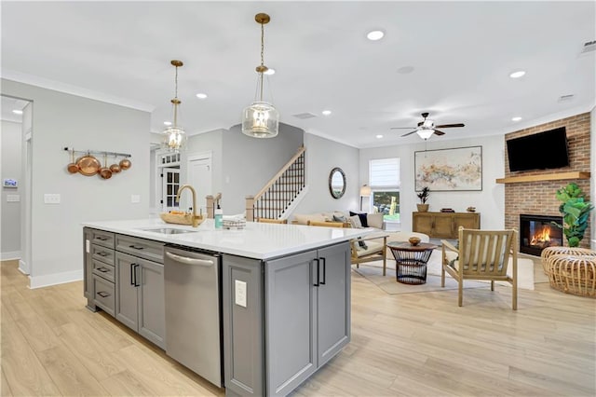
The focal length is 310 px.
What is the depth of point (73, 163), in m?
4.39
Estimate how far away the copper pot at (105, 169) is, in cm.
470.3
